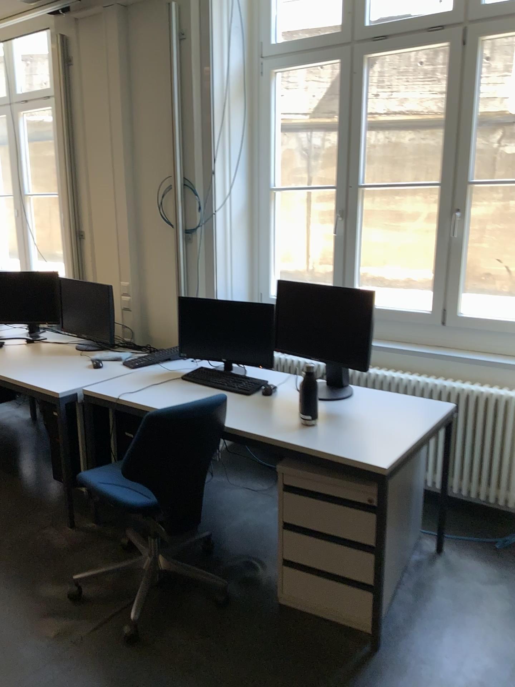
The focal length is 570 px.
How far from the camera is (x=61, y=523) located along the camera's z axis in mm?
2945

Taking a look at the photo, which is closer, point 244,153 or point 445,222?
point 445,222

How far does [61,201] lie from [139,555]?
258cm

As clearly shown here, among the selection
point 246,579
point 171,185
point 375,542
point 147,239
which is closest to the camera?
point 375,542

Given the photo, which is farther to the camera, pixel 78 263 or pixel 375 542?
pixel 78 263

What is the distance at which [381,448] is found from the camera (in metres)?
2.12

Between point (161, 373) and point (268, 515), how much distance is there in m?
0.94

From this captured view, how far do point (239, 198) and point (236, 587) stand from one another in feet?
7.69

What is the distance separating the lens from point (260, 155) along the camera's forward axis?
3760 mm

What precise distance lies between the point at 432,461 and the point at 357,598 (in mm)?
840

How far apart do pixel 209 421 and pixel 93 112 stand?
2.49 metres

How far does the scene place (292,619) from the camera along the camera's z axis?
89.1 inches

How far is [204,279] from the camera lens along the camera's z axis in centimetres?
354

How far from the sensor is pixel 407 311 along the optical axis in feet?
10.9

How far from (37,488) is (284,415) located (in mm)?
1735

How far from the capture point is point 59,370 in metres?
3.13

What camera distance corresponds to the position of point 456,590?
243 cm

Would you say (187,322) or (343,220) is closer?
(187,322)

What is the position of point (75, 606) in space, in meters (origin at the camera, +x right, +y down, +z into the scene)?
(-0.74, 1.10, 2.33)

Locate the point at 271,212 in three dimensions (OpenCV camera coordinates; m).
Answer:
(0.10, -0.86, 3.94)

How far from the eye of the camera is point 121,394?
262 centimetres

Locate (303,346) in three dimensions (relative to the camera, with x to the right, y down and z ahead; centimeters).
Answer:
(22, 5, 274)

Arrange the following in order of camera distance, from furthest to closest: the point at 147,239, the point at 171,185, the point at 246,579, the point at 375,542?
the point at 147,239, the point at 171,185, the point at 246,579, the point at 375,542
